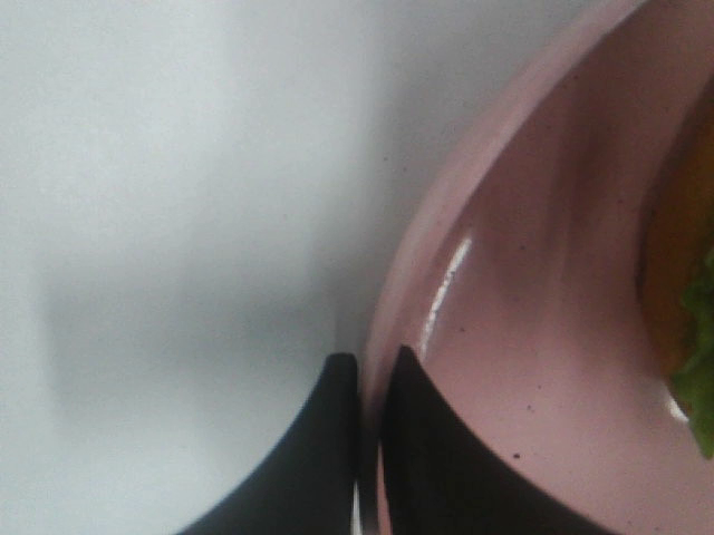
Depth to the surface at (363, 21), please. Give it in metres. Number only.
0.102
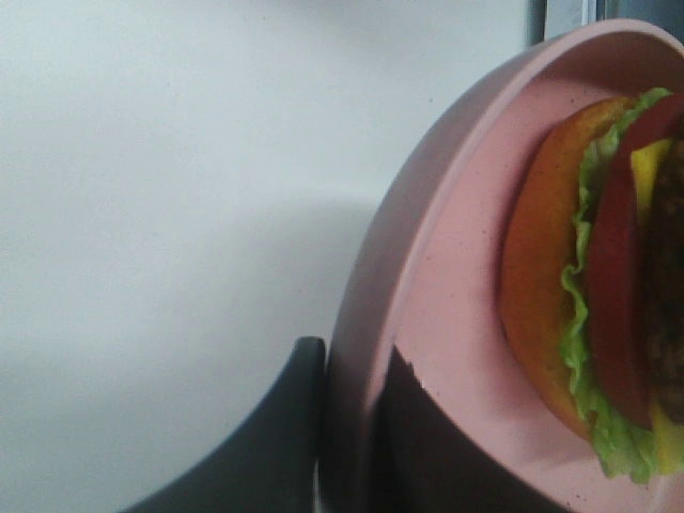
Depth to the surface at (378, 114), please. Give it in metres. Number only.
0.304
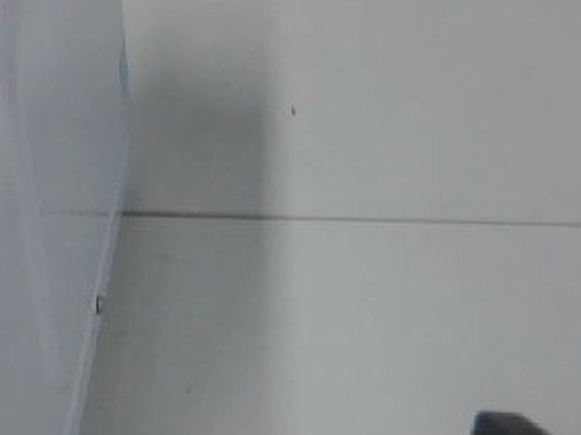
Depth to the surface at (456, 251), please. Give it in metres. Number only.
0.501
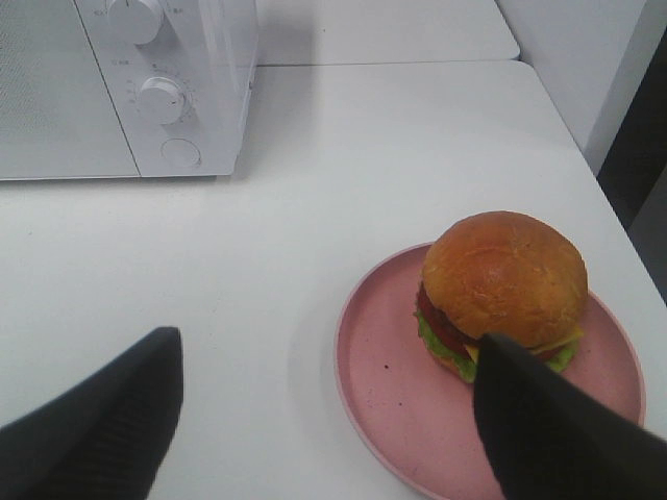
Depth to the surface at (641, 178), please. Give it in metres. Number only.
1.109
